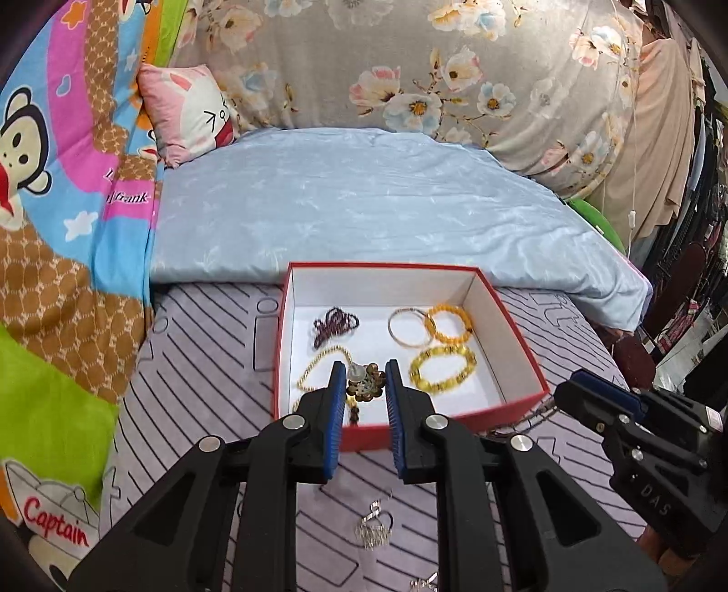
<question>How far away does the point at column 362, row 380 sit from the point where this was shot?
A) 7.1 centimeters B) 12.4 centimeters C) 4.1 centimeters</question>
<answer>B) 12.4 centimeters</answer>
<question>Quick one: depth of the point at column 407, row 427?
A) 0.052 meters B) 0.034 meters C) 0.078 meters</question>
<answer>C) 0.078 meters</answer>
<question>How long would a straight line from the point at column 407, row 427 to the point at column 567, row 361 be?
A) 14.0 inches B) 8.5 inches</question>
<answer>A) 14.0 inches</answer>
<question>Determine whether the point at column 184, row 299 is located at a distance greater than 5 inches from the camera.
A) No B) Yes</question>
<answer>B) Yes</answer>
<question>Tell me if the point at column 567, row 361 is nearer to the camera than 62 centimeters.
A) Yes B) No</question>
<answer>A) Yes</answer>
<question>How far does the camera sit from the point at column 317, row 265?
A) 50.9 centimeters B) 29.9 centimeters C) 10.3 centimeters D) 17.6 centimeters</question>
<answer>B) 29.9 centimeters</answer>
